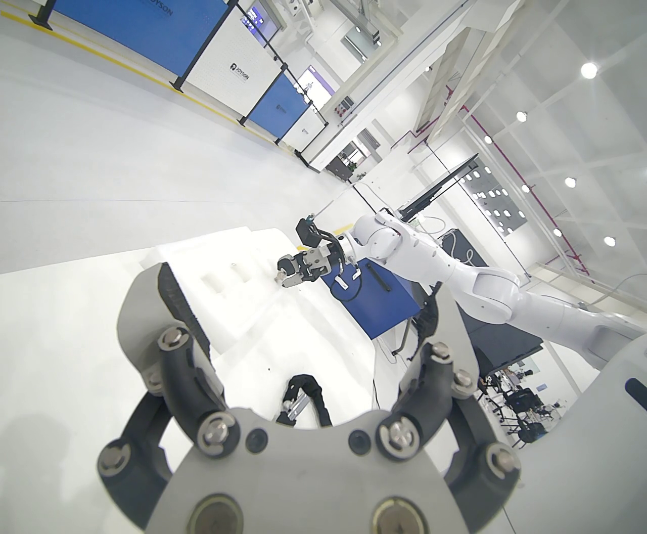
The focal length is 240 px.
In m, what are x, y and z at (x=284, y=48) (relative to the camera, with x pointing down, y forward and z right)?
(-5.069, 5.257, -0.560)

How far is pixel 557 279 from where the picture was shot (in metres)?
6.313

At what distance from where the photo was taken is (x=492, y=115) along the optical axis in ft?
19.928

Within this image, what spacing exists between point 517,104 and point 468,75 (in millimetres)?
1320

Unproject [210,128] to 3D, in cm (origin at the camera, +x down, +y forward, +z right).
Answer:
(-172.4, 285.5, -120.1)

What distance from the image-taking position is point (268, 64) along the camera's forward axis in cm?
345.1

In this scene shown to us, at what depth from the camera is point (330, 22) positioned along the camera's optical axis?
205.26 inches

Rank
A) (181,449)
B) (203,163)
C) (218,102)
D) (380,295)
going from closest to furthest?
(181,449) → (380,295) → (203,163) → (218,102)

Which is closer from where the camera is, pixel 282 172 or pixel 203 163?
pixel 203 163

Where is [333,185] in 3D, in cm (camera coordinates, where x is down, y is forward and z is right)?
(-244.7, 690.3, 68.5)

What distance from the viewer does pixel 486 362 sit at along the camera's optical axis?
4.251 m

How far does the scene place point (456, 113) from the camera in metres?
6.601

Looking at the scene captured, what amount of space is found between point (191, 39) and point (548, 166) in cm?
778.1

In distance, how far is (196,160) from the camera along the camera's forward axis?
6.939 ft

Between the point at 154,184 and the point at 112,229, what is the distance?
1.830 feet

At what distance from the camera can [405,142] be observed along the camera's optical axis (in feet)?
23.111

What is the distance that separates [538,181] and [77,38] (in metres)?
9.247

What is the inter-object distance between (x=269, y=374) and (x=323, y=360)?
0.201 metres

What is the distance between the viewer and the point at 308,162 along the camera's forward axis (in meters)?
6.295

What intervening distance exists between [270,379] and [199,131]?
295.7cm

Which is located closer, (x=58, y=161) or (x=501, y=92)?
(x=58, y=161)

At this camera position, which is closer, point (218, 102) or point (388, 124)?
point (218, 102)

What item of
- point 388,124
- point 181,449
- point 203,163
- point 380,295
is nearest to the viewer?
point 181,449
